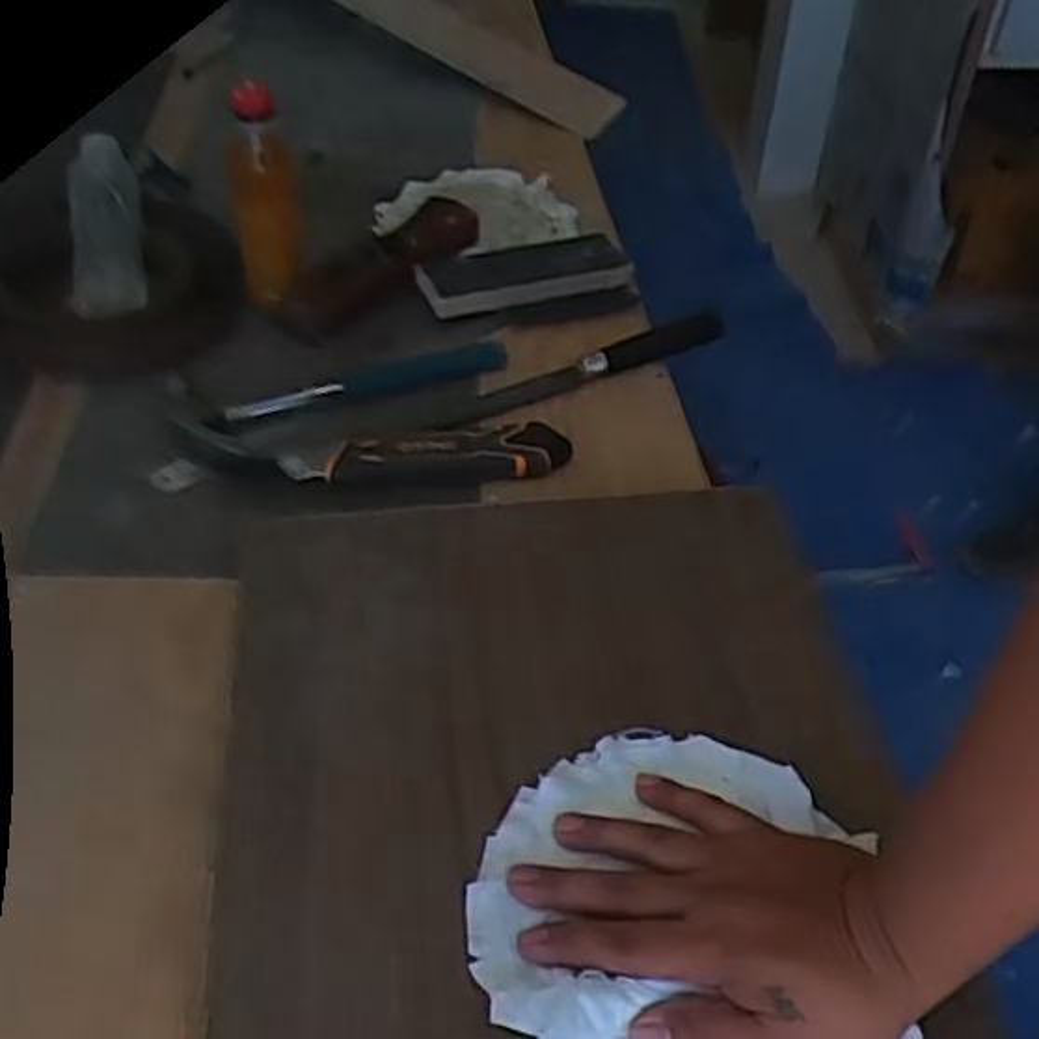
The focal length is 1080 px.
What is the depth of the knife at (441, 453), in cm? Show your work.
Edges: (284, 474), (573, 446)
True size across the line of sight ≈ 19.9 cm
Apparent size = √((573 - 284)² + (474 - 446)²) = 290 px
Distance from the camera = focal length × true size / apparent size = 1080 × 19.9 / 290 = 74.1 cm
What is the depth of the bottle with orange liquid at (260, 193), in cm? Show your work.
Edges: (249, 79), (274, 304)
True size across the line of sight ≈ 17.6 cm
Apparent size = √((274 - 249)² + (304 - 79)²) = 226 px
Distance from the camera = focal length × true size / apparent size = 1080 × 17.6 / 226 = 84.1 cm
